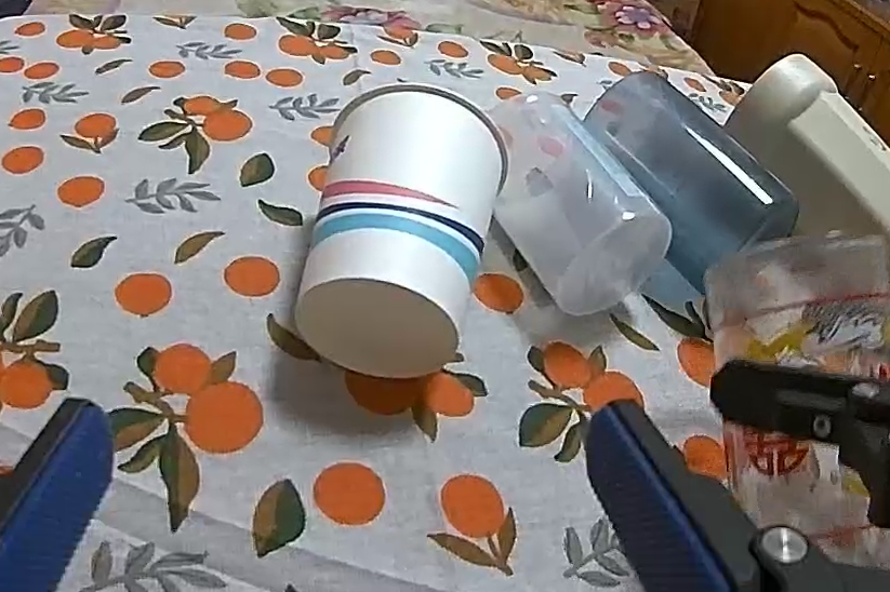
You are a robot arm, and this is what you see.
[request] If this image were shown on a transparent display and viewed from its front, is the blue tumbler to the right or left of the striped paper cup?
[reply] right
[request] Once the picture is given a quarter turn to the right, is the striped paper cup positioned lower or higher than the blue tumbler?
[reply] higher
